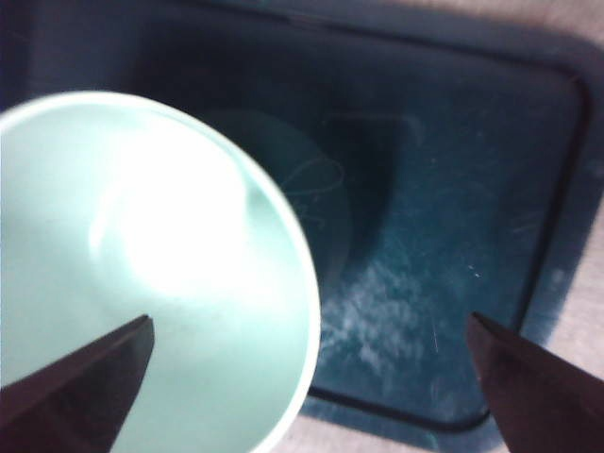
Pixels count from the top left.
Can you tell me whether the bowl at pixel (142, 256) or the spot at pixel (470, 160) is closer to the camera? spot at pixel (470, 160)
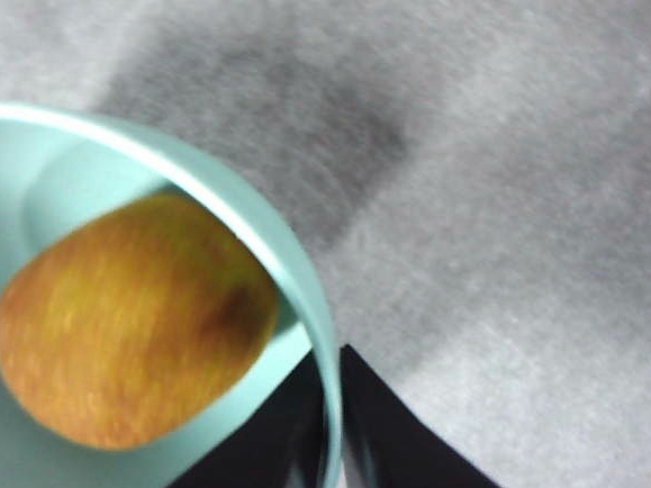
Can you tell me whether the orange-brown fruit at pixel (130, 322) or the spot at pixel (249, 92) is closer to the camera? orange-brown fruit at pixel (130, 322)
